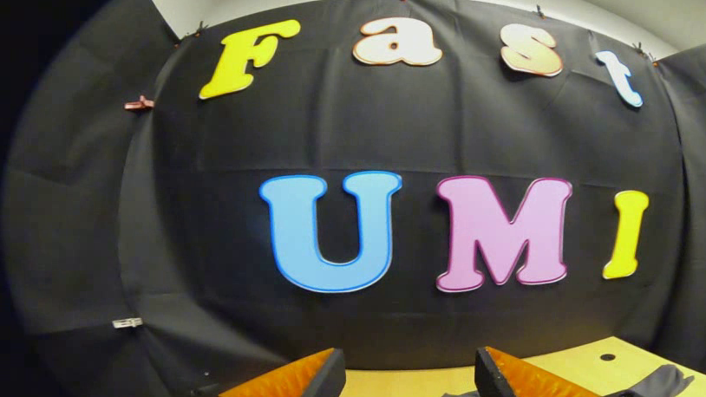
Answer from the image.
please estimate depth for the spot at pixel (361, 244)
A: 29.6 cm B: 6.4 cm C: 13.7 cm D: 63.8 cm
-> D
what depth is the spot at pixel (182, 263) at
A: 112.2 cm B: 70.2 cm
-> B
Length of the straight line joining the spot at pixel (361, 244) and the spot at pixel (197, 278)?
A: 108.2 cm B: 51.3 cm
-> B
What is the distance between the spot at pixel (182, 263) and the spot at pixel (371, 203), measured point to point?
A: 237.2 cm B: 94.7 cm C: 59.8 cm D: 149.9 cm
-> C
